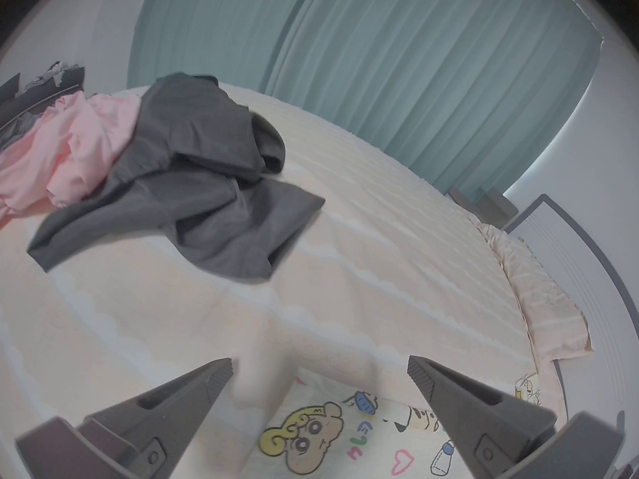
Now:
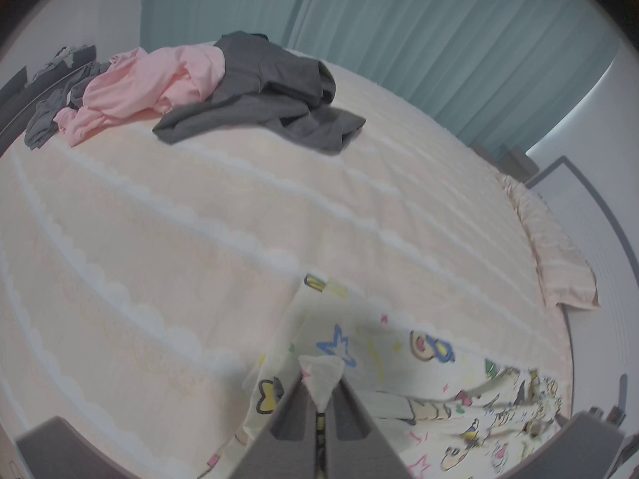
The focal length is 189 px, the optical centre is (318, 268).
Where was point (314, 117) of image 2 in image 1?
[247, 201]
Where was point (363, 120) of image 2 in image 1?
[320, 200]
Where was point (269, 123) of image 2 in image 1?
[165, 229]
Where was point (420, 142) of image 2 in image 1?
[399, 209]
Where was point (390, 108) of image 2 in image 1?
[364, 164]
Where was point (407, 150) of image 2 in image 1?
[383, 231]
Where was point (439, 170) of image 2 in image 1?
[423, 252]
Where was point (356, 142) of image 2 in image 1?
[309, 238]
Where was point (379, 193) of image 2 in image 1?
[331, 351]
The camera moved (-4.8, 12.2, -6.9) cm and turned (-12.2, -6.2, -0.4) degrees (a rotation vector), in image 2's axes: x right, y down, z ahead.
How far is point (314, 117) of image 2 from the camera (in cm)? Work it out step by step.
Same point in image 1: (247, 201)
Lens distortion: too large to triangulate
Estimated depth ≈ 23.3 cm
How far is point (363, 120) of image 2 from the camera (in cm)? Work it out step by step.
Same point in image 1: (320, 200)
Lens distortion: too large to triangulate
Estimated depth ≈ 25.3 cm
